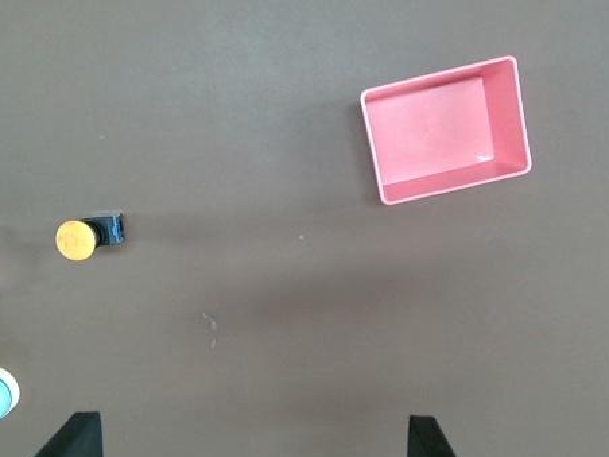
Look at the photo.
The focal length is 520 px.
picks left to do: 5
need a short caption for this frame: A pink tray and a yellow-topped part on a plain grey surface.
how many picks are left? There are 5 picks left.
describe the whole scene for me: The camera looks down on a mostly bare grey surface, with dark gripper fingertips showing at the bottom edge. An empty pink tray sits at the upper right, and a small dark part with a round yellow top lies on the left. Part of a round light blue object with a white rim shows at the lower left edge.
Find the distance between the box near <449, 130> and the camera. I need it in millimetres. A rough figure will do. 552 mm
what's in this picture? It's a view from above of a grey surface with an empty pink rectangular tray, a small dark part with a round yellow top, and a white-rimmed light blue object cut off at the left edge.
